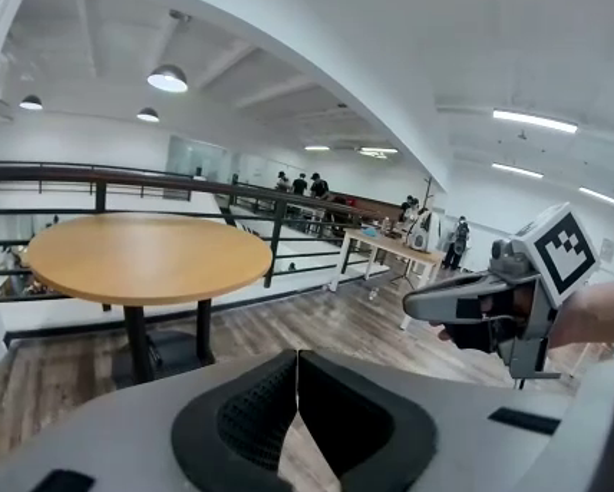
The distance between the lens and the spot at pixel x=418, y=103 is 297.4 centimeters.
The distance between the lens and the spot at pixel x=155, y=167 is 505.9 centimeters.
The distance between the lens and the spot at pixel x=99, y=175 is 85.7 centimeters.
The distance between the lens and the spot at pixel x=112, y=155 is 413.1 centimeters.
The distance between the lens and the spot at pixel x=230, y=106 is 581.1 centimeters.
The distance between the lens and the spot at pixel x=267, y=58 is 334.6 centimeters.
